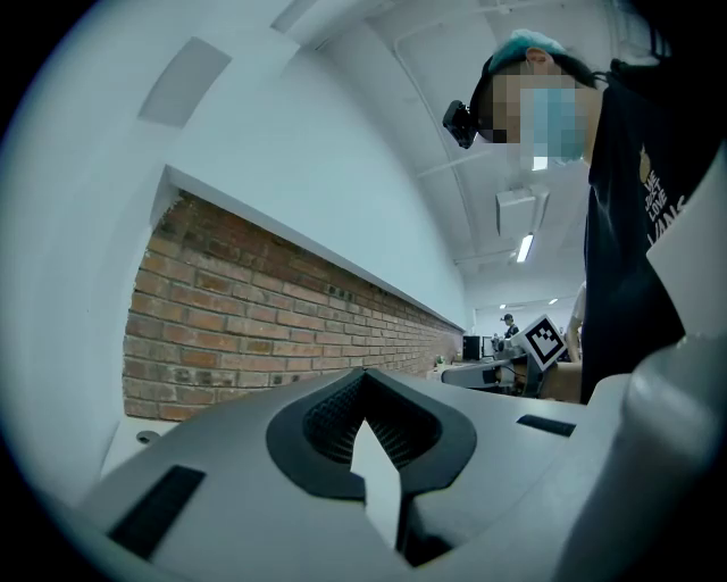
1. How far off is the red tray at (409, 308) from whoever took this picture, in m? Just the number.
Not in the image
2. What is the distance between the camera and the spot at pixel (280, 356), in m? Just the number.
0.59
3. Tell me the distance from the viewpoint to the spot at pixel (519, 260). I need it in m. Just the number.
3.11
